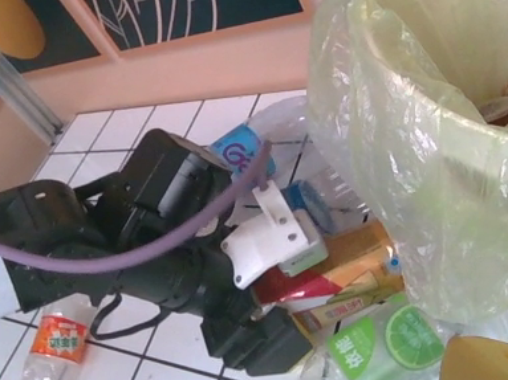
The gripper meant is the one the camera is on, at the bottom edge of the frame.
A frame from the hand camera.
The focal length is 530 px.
Q1. Give the along-axis distance from the fingertip plane to the pale cream bin located at (402,117). Use m. Tell me briefly.
A1. Estimated 0.120 meters.

Q2. Where do I need to move, side to side and up and down, to be pointing at the pale cream bin located at (402,117) in m? Answer in a sentence.
A2. The move is 0.074 meters to the right and 0.003 meters up.

